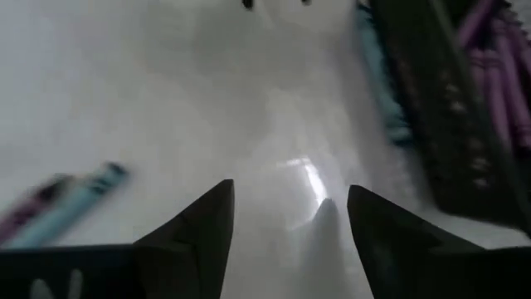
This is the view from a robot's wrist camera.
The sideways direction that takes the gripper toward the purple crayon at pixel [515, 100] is right.
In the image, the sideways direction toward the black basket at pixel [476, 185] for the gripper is right.
